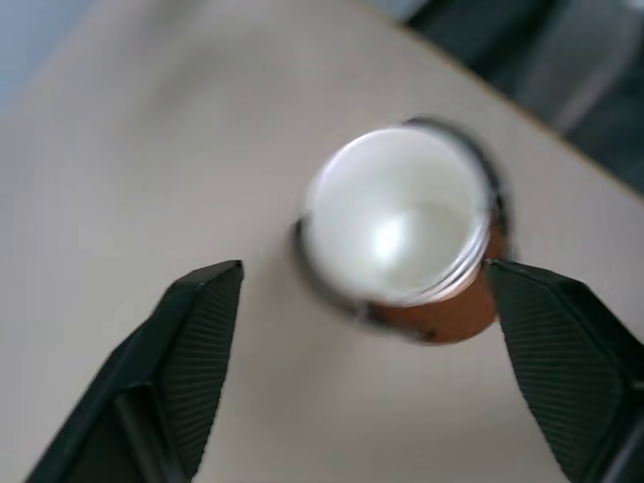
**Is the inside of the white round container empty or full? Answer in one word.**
Empty

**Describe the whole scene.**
A white, round, cup-like container sits with a reddish-brown item and a dark rim around it on a plain pale surface. Two dark, ridged gripper fingers reach in from the lower left and lower right. The picture is blurry, and there is a dark area beyond the surface's edge at the top right.

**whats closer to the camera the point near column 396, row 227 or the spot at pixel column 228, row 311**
spot at pixel column 228, row 311

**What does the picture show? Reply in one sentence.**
It shows a gripper's two dark fingers near a white, cup-like container with a reddish-brown part, on a pale tabletop.

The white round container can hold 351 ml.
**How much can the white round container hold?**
351 ml

